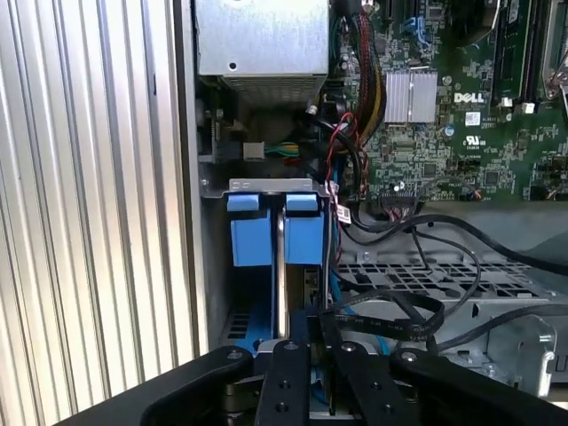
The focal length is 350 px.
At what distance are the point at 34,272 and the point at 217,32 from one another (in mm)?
327

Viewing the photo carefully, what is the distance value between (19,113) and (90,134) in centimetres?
6.9

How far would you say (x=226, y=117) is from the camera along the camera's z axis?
0.676 ft

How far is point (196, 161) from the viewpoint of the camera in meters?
0.174

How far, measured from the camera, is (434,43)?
300 mm

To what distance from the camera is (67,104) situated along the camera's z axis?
329mm

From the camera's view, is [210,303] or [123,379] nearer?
[210,303]

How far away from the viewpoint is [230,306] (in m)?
0.288

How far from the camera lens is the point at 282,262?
20.1 cm

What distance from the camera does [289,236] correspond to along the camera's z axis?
192mm

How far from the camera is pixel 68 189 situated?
34.2 centimetres

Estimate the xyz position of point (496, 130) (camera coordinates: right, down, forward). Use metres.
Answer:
(0.193, -0.080, 0.316)

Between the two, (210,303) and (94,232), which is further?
(94,232)

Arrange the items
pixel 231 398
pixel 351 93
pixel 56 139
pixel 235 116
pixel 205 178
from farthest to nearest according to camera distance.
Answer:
pixel 56 139, pixel 351 93, pixel 235 116, pixel 205 178, pixel 231 398

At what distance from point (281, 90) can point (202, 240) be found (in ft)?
0.325

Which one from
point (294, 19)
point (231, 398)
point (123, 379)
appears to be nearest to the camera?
point (231, 398)

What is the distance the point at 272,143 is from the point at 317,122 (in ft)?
0.256

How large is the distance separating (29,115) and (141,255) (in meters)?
0.168

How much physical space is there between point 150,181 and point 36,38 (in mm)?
162

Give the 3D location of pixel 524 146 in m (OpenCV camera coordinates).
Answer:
(0.221, -0.065, 0.317)

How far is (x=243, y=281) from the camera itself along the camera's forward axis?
32.4 cm

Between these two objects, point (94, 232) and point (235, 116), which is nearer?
point (235, 116)

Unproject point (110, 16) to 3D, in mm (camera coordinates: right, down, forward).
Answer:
(-158, -184, 317)
